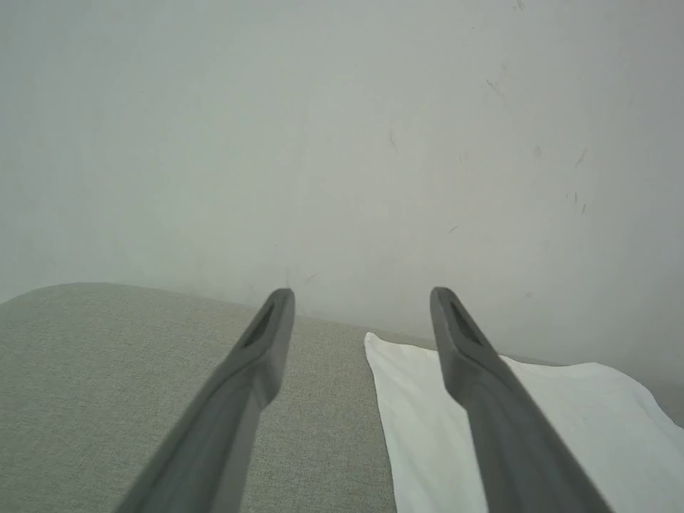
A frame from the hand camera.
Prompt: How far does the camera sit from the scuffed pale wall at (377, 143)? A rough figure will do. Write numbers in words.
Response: forty-nine centimetres

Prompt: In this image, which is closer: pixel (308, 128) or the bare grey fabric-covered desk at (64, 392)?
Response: the bare grey fabric-covered desk at (64, 392)

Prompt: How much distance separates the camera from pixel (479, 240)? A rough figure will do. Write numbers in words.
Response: fifty-three centimetres

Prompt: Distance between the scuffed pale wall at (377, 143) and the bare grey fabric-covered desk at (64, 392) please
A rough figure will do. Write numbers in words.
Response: forty-two centimetres

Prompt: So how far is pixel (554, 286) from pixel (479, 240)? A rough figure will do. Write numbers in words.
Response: fifteen centimetres

